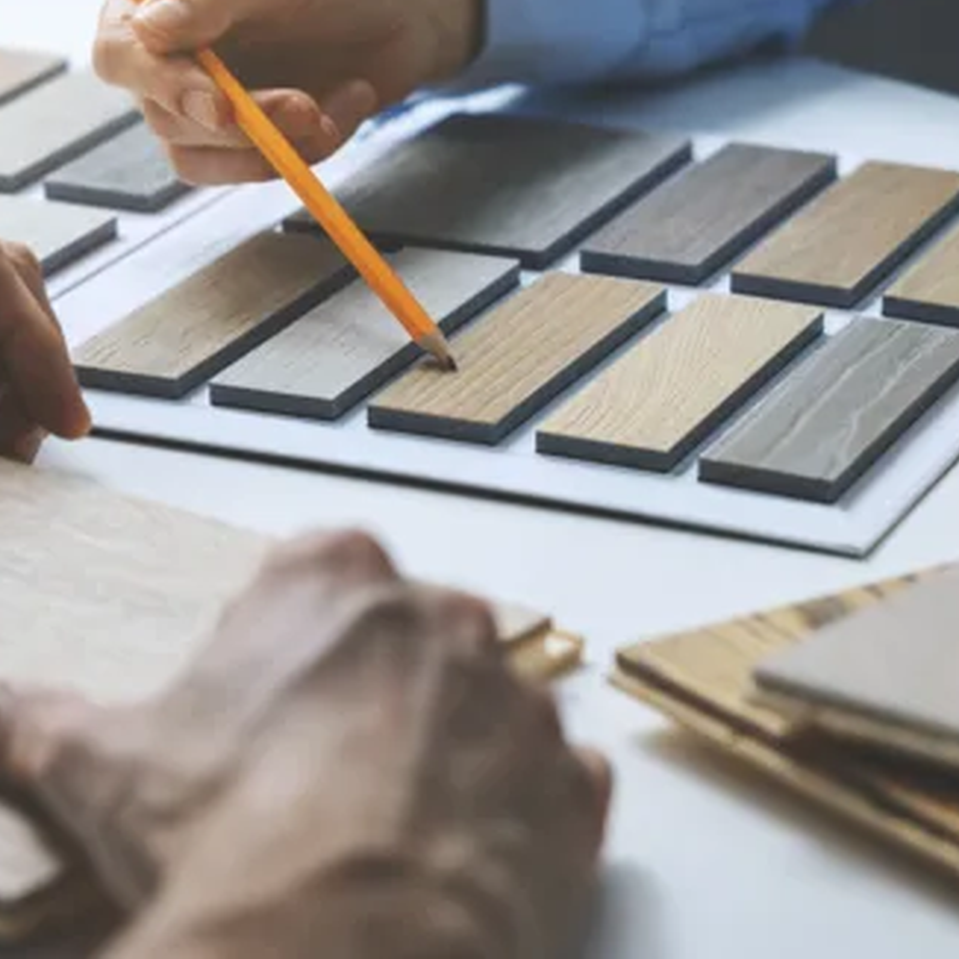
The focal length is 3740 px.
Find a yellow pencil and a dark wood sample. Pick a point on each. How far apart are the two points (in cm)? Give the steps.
Yellow pencil: pixel (295, 172), depth ≈ 104.2 cm
Dark wood sample: pixel (504, 186), depth ≈ 108.7 cm
Offset across the image ≈ 5.9 cm
Depth offset = 108.7 − 104.2 = 4.5 cm
Distance = √(offset across the image² + depth offset²) = √(5.9² + 4.5²) = 7.4 cm
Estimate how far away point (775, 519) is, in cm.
89.7
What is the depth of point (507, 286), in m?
1.02
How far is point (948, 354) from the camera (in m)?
0.96
